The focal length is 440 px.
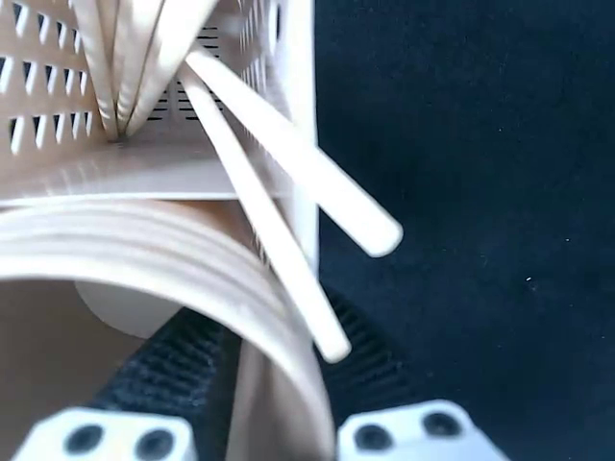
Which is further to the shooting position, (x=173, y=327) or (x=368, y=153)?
(x=368, y=153)

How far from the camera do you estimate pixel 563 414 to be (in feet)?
1.029

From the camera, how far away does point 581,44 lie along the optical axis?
242 millimetres

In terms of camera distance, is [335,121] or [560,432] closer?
[335,121]

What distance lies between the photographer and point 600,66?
0.807 feet

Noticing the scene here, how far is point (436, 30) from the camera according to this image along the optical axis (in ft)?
0.783

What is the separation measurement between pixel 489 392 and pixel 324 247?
0.521 ft

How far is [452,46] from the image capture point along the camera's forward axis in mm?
241

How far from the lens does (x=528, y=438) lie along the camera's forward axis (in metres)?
0.320

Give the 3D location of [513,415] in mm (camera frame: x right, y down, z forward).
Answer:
(151, 136, 313)

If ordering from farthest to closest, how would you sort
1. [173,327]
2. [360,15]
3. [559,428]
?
[559,428] > [360,15] > [173,327]

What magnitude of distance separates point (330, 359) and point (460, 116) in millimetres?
199

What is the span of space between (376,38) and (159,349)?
20.6 cm

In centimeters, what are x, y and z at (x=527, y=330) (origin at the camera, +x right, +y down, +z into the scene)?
(15.0, 7.0, 29.2)

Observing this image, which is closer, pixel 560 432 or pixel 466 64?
pixel 466 64

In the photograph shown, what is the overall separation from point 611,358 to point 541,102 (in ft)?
0.615

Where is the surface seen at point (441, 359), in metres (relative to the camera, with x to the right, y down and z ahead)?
(0.094, 0.091, 0.296)

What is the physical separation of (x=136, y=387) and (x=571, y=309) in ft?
0.961

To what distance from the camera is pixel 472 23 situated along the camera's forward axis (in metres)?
0.238

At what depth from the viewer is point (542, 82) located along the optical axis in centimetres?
24.8

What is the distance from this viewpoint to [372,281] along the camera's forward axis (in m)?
0.280

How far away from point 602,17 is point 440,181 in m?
0.123

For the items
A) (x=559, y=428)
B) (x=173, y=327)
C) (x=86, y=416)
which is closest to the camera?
(x=86, y=416)
